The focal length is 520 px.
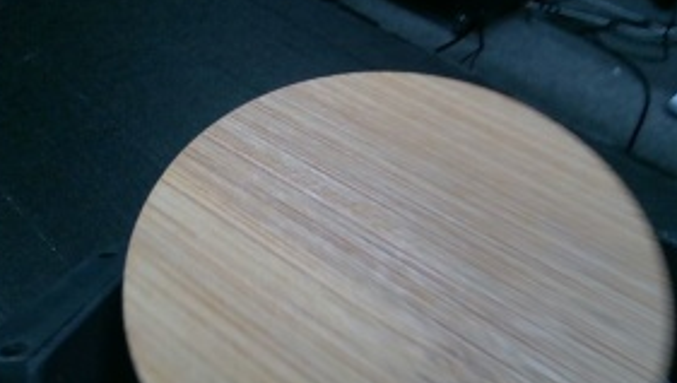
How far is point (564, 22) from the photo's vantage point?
215.3 centimetres

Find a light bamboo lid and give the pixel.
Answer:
(396, 290)

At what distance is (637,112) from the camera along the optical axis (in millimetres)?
1804

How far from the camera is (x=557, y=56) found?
2009 millimetres

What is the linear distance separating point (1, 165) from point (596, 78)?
1955 millimetres

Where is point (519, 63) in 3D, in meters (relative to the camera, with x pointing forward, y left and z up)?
(1.977, -0.686, 0.482)

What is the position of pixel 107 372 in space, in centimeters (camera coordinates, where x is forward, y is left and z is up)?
(7.4, 3.3, -2.6)

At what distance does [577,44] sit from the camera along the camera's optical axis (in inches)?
80.96

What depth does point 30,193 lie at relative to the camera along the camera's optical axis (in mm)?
464

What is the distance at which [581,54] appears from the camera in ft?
6.619

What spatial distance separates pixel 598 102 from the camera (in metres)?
1.836

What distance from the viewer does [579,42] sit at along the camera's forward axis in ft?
6.797
